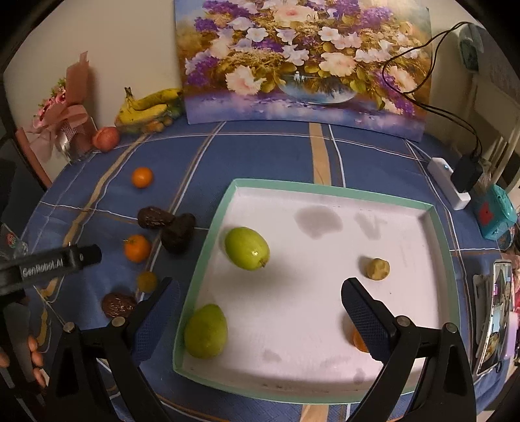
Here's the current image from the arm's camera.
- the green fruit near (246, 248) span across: 48 mm
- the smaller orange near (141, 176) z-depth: 288 mm
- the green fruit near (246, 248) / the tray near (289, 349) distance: 105 mm
